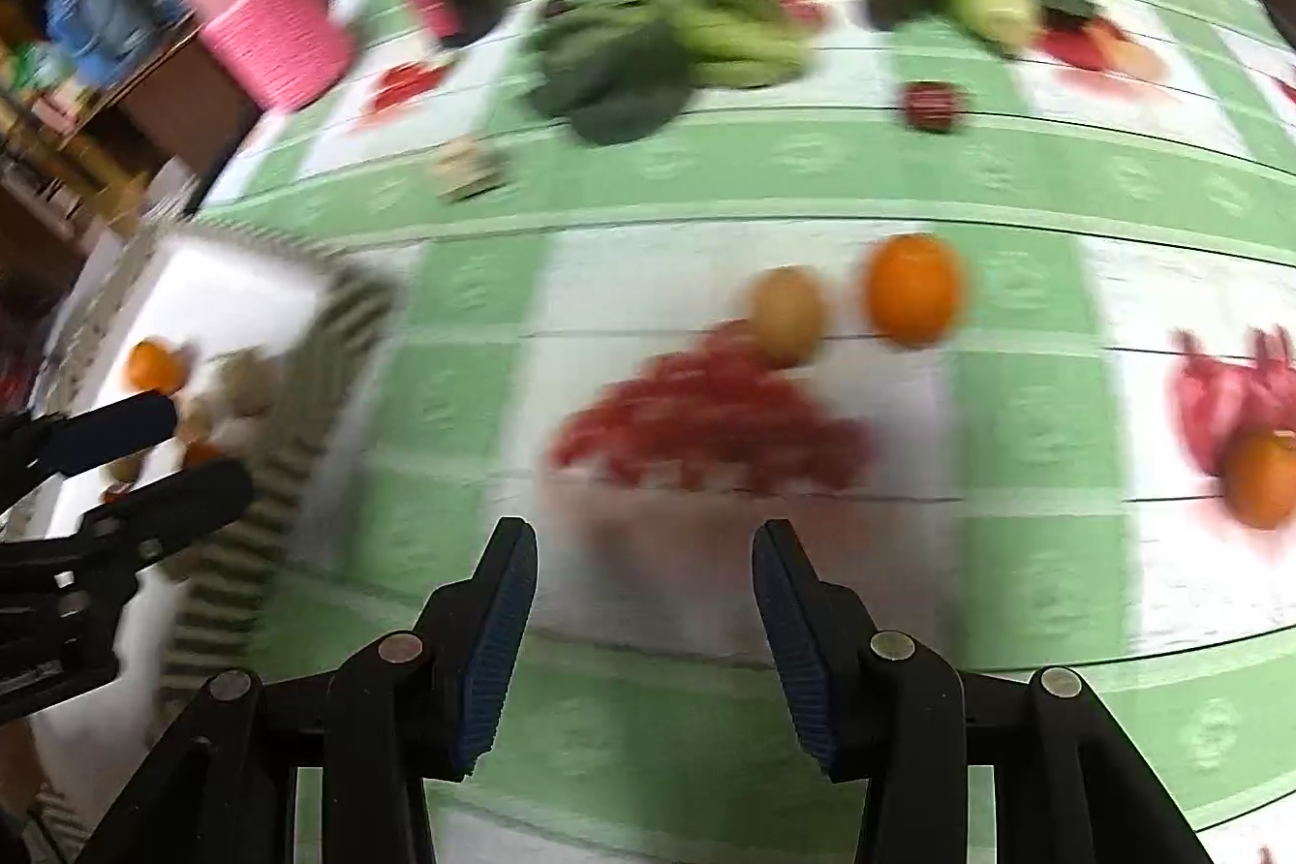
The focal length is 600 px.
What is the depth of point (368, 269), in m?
0.24
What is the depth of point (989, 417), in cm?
15.0
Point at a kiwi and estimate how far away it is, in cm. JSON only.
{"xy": [786, 315], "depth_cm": 15.4}
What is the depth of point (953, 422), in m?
0.15
